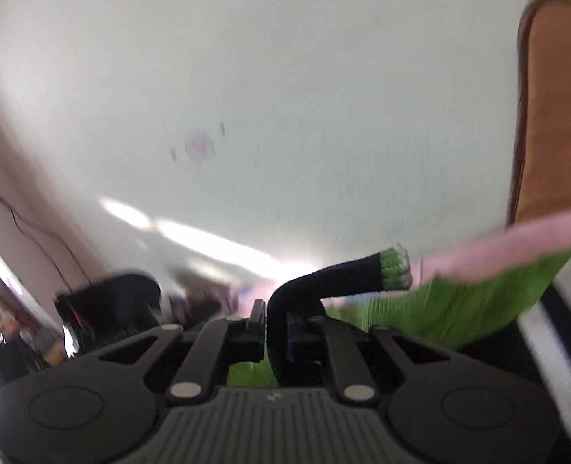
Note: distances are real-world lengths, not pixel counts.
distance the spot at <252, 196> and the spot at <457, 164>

About 20.7 cm, straight-line.

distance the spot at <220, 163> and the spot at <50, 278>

About 58.4 cm, straight-line.

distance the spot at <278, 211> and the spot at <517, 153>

About 24.6 cm, straight-line.

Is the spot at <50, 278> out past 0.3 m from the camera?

Yes

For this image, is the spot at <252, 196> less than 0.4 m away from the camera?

Yes

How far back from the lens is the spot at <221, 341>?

7.4 cm or so.

